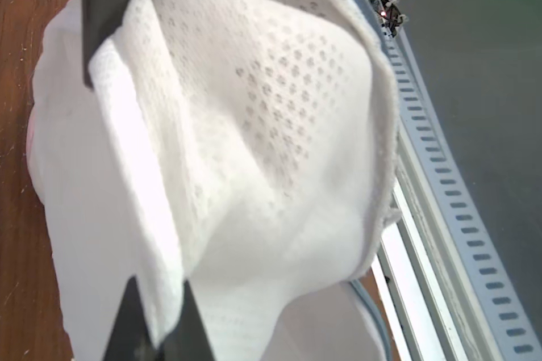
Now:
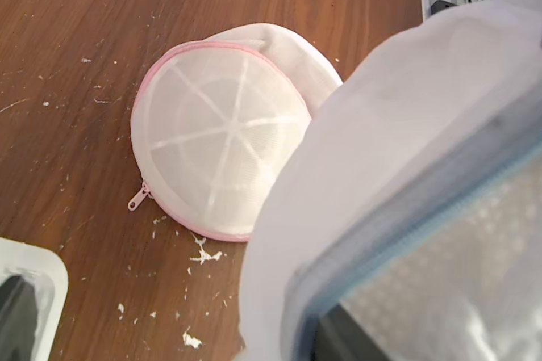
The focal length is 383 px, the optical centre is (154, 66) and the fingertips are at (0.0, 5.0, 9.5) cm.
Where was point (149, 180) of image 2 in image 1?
[61, 220]
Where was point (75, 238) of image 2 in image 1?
[6, 314]
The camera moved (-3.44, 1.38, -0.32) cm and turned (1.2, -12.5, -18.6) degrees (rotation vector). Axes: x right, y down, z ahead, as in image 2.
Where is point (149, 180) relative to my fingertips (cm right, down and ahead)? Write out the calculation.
Same point in image 1: (61, 220)
Lens distortion: small, but non-square pixels can throw off triangulation
Depth by eye ≈ 31.6 cm
Right of the camera ≈ -0.5 cm
Down from the camera ≈ 8.7 cm
Offset = (right, down, depth) − fingertips = (-0.5, 8.7, 31.6) − (0.0, 5.0, 9.5) = (-0.5, 3.7, 22.1) cm
Would closing now pinch that exact spot? no
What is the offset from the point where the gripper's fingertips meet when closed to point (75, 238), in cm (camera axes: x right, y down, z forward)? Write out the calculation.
Same point in image 1: (6, 314)
Lens distortion: small, but non-square pixels can throw off triangulation
Depth by eye ≈ 30.6 cm
Right of the camera ≈ -6.3 cm
Down from the camera ≈ 12.7 cm
Offset = (right, down, depth) − fingertips = (-6.3, 12.7, 30.6) − (0.0, 5.0, 9.5) = (-6.3, 7.7, 21.1) cm
Would closing now pinch that exact spot? no
